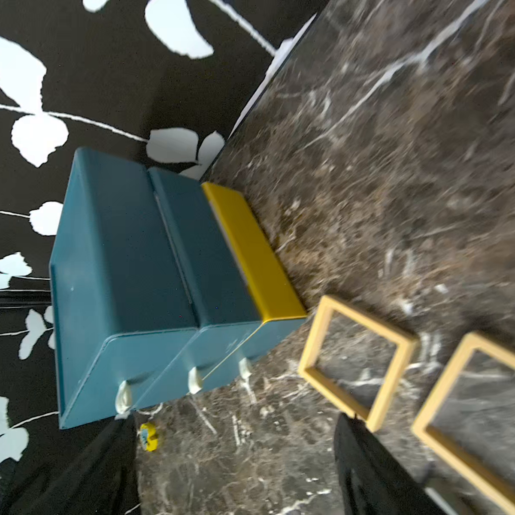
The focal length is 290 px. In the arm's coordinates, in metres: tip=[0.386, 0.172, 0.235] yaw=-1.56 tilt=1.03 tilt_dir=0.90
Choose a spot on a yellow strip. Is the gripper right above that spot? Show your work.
Yellow strip: pixel (274, 297)
Going straight down, the gripper lands at: (449, 355)
Offset right in the image: about -0.144 m
Offset up in the image: about 0.042 m
Image right, in the arm's axes = (cos(yaw), sin(yaw)) = (cos(-1.56), sin(-1.56)) = (0.011, -1.000)
Image up, in the arm's axes = (-sin(yaw), cos(yaw)) = (1.000, 0.011)
Move = offset right * image right + offset up * image up = -0.144 * (0.011, -1.000) + 0.042 * (1.000, 0.011) = (0.040, 0.144) m
Target = tip + move = (0.386, 0.172) + (0.040, 0.144) = (0.426, 0.316) m
Length of the move = sqrt(0.040^2 + 0.144^2) = 0.149 m
Lined up (within 0.02 m)? 0.149 >= 0.02, so no
